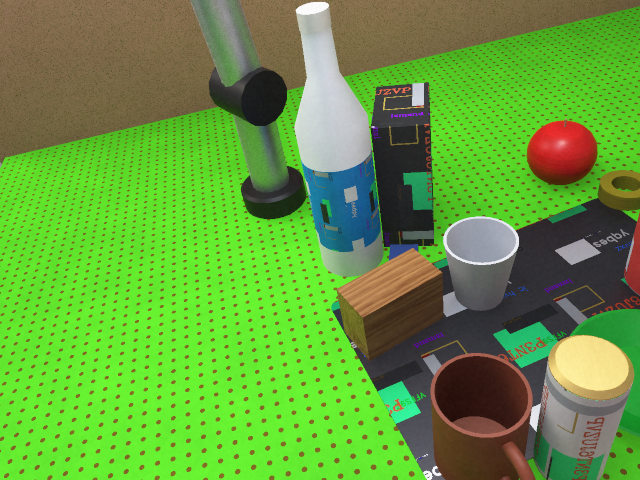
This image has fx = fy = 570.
Looking at the cup near (480,247) and the surface at (604,395), what sits nearer the lens is the surface at (604,395).
From the look of it, the bottle near (336,154) is 0.56 m from the camera.
Seen from the camera, the block near (391,303) lies at a depth of 0.55 m.
With the surface at (620,413) set to zero depth, the surface at (374,217) sits at 0.25 m.
From the viewpoint of this photo, the surface at (522,349) is 0.56 m away.
The segment joining the bottle near (336,154) and the block near (391,303) has a length of 0.16 m.
Between the surface at (66,279) and the cup near (480,247), the distance is 0.53 m.
The estimated distance from the surface at (374,217) to the surface at (522,349) is 0.21 m.
